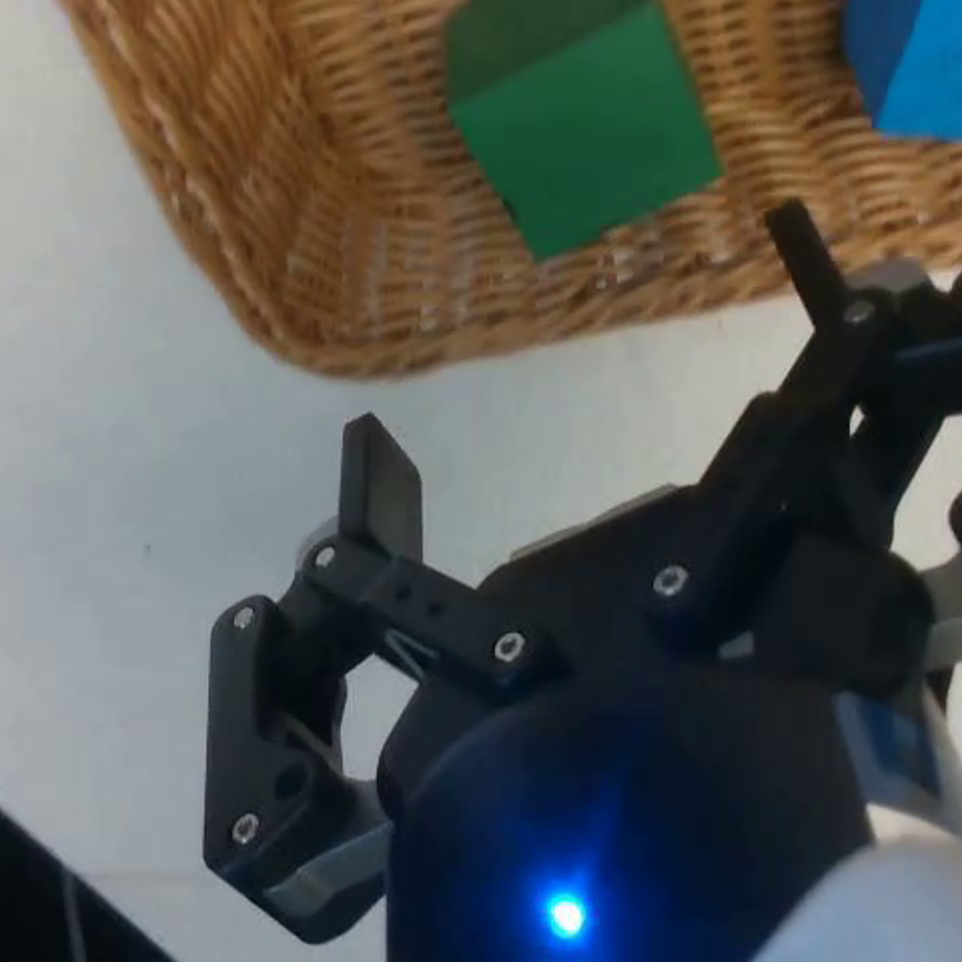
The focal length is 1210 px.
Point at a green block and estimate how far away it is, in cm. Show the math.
Pixel: (574, 101)
Edge pixels: (468, 147), (682, 61)
Size in the image = sqrt((682 - 468)**2 + (147 - 61)**2) = 231 px
True size ~ 4.9 cm
Distance = focal length * true size / size in the image = 1210 * 4.9 / 231 = 25.7 cm
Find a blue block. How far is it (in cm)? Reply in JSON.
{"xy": [948, 69], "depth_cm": 26.9}
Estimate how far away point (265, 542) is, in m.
0.483
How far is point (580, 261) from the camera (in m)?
0.331
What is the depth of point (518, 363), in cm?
41.4
